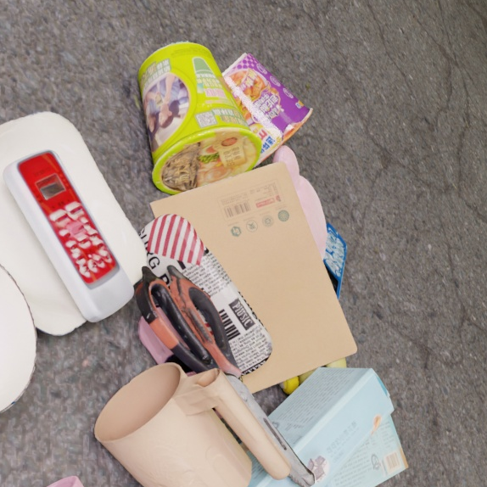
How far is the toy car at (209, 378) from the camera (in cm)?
68.1
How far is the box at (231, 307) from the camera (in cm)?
69.8
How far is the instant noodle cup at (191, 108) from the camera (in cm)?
77.5
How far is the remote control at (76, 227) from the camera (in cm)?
59.7
